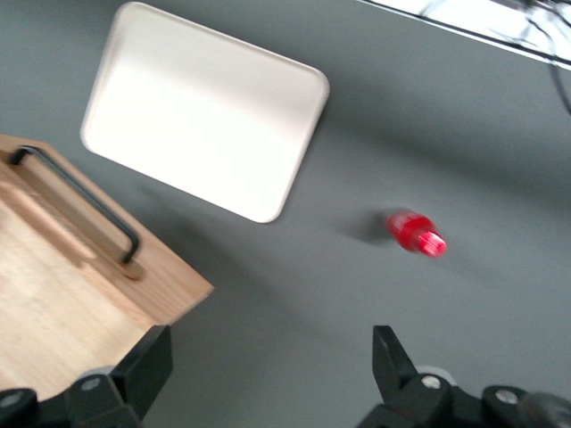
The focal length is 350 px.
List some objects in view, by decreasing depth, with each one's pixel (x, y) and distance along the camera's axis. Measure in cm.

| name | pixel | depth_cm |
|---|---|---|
| white rectangular tray | [227, 122] | 59.2 |
| red bottle | [413, 231] | 43.7 |
| wooden box | [82, 280] | 41.8 |

